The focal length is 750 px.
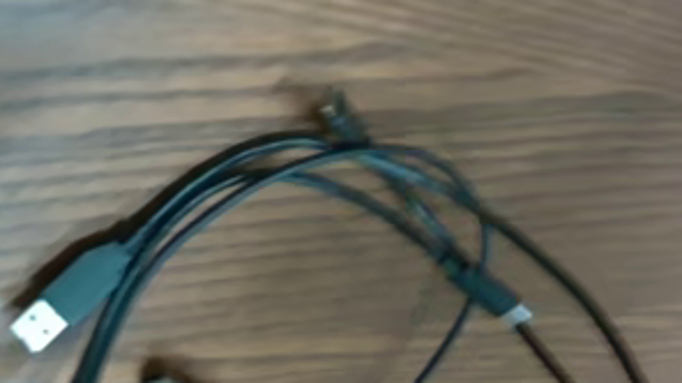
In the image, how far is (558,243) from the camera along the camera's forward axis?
39.0 centimetres

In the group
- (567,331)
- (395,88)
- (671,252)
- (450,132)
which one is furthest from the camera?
(671,252)

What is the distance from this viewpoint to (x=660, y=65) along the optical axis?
1.252ft

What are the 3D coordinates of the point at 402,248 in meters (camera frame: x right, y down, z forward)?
(0.023, 0.023, 0.320)

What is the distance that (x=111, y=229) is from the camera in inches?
9.04

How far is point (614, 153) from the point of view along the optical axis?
387 millimetres

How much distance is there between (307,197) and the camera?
0.276 metres

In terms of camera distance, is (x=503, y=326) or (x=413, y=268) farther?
(x=503, y=326)

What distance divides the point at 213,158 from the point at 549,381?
0.276m

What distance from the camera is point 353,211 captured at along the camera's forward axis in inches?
11.59

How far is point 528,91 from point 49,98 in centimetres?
20.4

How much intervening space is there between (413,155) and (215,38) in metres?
0.105

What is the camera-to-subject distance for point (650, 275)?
0.460 meters

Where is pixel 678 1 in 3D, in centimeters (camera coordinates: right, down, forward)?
(14.7, -8.5, 37.0)

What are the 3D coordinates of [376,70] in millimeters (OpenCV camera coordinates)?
(11, -43, 273)

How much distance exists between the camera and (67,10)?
0.195m

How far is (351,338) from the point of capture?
32.3 centimetres

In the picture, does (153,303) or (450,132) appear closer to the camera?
(153,303)

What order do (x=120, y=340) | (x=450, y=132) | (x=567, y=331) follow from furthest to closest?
(x=567, y=331)
(x=450, y=132)
(x=120, y=340)

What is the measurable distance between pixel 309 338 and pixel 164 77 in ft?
0.436

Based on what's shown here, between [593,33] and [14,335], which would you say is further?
[593,33]

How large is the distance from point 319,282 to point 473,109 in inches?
3.63

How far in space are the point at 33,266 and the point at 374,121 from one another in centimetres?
13.3
